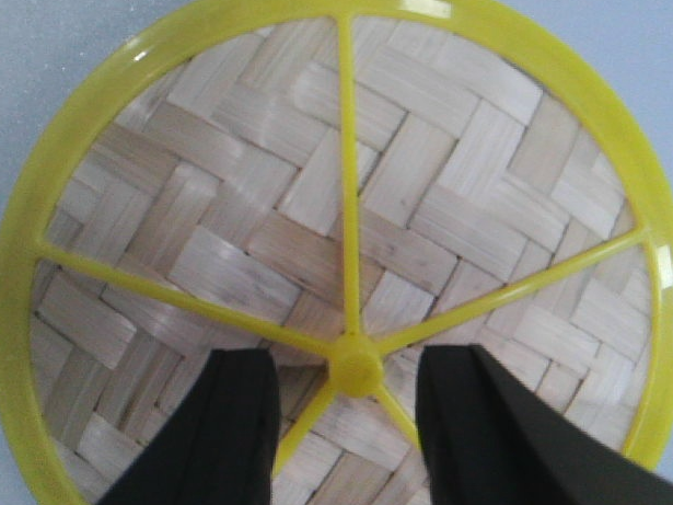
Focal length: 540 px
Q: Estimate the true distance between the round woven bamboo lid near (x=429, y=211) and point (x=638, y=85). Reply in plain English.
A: In the real scene, the round woven bamboo lid near (x=429, y=211) and point (x=638, y=85) are separated by 97 millimeters, point to point.
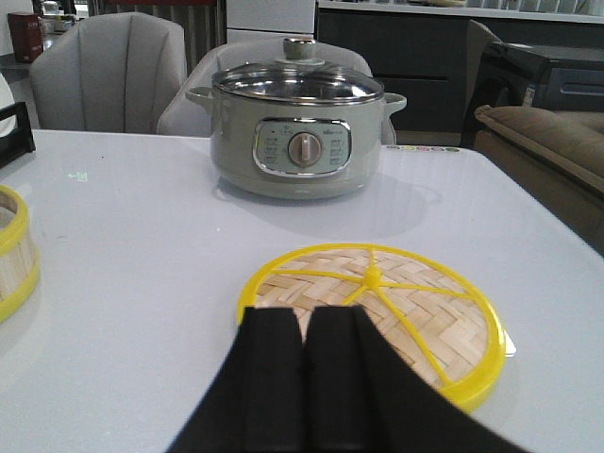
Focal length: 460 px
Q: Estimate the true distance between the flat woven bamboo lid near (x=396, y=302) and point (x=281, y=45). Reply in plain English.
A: In the real scene, the flat woven bamboo lid near (x=396, y=302) and point (x=281, y=45) are separated by 795 millimeters, point to point.
